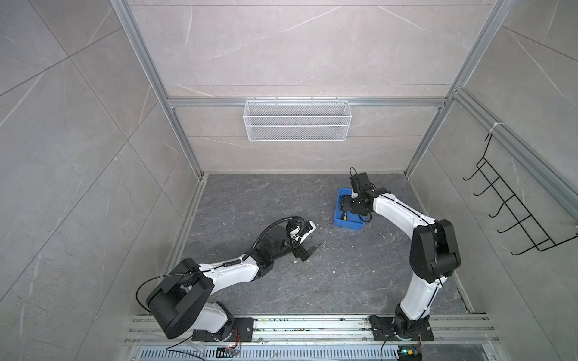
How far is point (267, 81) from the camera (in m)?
0.89
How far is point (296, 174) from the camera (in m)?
1.22
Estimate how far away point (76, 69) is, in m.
0.57
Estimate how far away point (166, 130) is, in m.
0.99
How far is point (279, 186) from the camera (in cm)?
119.1
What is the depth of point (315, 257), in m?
0.92
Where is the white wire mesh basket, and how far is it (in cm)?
(262, 124), 95.9 cm
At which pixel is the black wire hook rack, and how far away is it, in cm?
(511, 211), 68.0 cm
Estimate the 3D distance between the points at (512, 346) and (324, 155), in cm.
100.2
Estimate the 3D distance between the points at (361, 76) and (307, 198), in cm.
58.8
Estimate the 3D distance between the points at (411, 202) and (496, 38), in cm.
69.3
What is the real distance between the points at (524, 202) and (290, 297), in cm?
81.0
